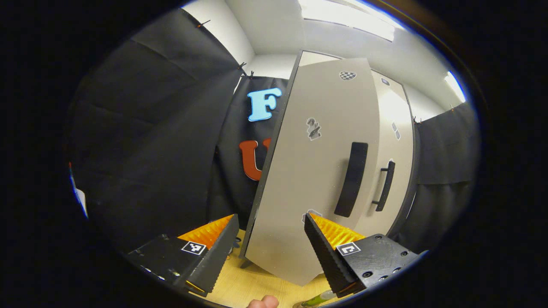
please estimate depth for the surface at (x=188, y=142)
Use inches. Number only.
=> 29.4
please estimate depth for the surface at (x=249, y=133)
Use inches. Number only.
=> 43.2
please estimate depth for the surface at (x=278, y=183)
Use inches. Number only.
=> 13.9
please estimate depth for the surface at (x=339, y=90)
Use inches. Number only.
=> 12.2
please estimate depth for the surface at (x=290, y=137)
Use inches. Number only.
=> 14.2
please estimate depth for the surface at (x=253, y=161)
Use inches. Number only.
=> 42.3
